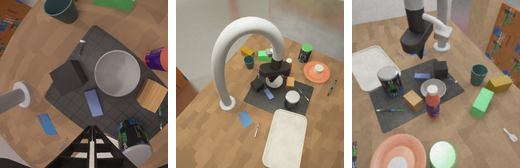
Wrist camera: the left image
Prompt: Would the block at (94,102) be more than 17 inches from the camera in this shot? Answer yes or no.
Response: No.

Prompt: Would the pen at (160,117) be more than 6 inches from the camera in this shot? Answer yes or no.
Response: Yes.

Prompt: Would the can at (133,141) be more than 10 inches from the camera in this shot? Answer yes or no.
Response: No.

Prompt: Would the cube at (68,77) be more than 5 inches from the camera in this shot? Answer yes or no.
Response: Yes.

